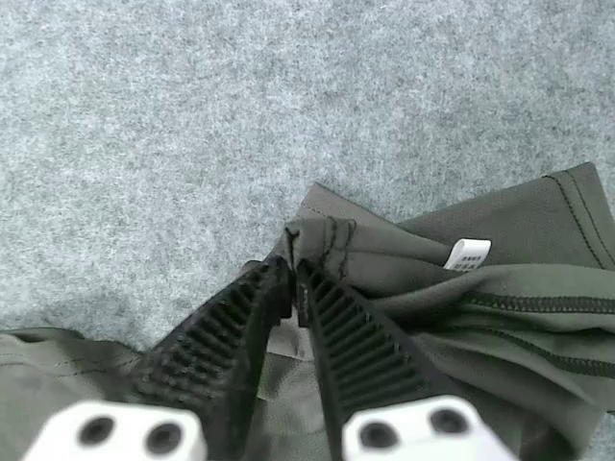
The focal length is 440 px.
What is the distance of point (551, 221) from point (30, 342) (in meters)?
0.250

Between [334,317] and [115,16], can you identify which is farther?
[115,16]

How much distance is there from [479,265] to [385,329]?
11.8 cm

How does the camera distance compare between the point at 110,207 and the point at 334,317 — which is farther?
the point at 110,207

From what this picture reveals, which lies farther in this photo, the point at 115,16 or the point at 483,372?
the point at 115,16

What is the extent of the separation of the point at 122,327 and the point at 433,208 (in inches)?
6.47

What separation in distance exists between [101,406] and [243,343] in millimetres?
31

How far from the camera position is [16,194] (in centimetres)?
22.4

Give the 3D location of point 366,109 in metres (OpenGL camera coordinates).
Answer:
(0.031, 0.054, -0.207)

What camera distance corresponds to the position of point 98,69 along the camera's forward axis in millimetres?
214

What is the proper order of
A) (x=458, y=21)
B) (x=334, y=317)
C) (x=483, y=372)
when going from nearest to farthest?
(x=334, y=317) → (x=483, y=372) → (x=458, y=21)

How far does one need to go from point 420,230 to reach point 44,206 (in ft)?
0.615

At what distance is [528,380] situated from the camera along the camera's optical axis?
0.181 m

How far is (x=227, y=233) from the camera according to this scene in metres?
0.213

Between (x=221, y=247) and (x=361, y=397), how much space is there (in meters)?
0.140

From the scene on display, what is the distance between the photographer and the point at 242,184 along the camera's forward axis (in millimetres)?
212

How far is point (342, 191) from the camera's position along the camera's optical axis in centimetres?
20.8

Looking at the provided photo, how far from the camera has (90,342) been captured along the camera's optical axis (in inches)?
8.46

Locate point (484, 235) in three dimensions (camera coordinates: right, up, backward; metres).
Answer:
(0.084, -0.005, -0.200)

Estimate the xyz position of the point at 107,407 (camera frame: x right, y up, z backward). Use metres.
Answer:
(-0.034, -0.032, -0.077)

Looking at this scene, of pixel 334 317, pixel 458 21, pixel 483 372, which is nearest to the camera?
pixel 334 317

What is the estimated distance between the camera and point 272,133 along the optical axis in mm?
210

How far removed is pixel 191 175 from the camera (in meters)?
0.213
